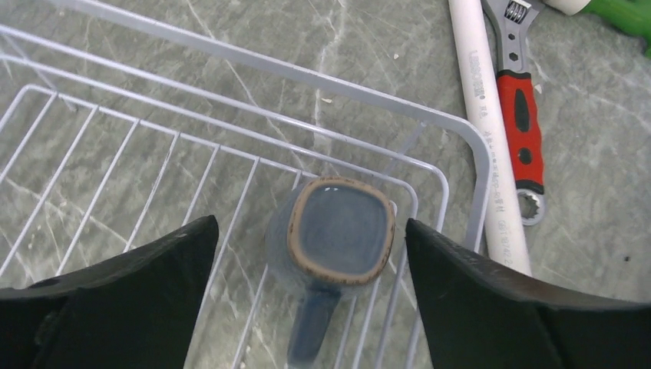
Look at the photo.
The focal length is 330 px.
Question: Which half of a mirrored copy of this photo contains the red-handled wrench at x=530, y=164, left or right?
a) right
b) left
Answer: b)

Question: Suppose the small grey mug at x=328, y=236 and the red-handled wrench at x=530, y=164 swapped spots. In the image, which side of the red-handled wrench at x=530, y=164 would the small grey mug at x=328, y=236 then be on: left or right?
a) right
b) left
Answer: a)

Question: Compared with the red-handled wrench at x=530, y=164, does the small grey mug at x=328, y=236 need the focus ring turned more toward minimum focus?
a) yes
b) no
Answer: a)

